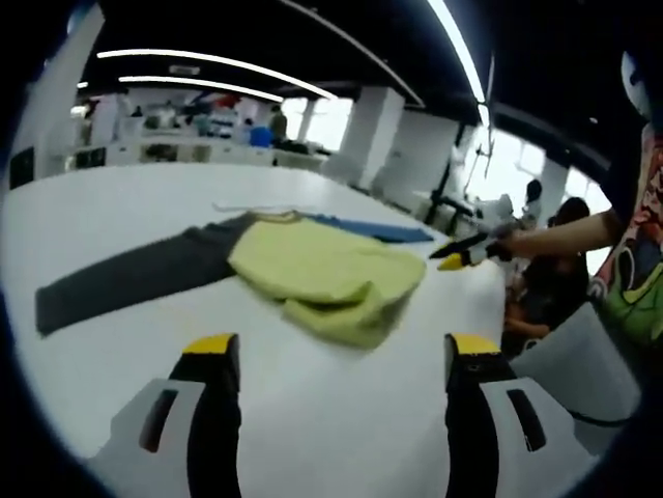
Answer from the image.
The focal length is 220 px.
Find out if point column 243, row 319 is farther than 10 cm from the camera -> Yes
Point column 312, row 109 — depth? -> 531.3 cm
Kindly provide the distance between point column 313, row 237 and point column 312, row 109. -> 617.6 cm
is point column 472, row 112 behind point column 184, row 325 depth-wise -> Yes
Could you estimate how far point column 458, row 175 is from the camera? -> 105.3 cm
